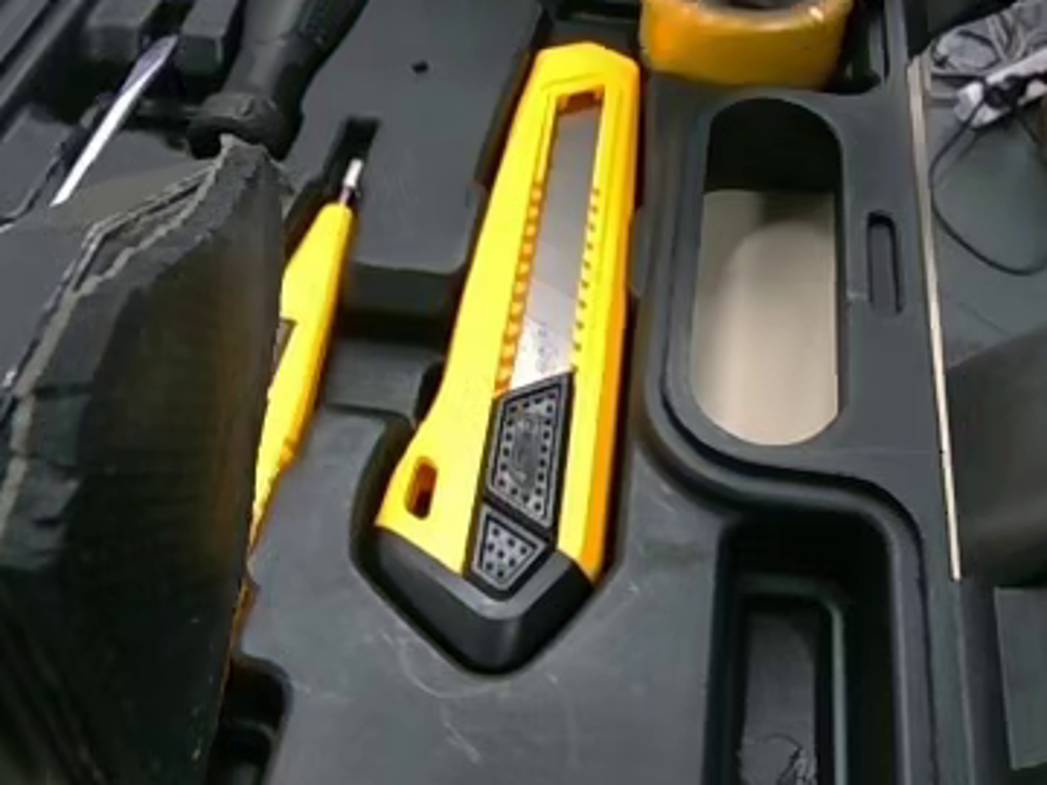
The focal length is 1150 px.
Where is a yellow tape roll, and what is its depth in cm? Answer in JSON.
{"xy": [748, 39], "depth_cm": 23.8}
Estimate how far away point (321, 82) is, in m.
0.24
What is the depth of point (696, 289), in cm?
21.6
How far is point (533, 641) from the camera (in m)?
0.16
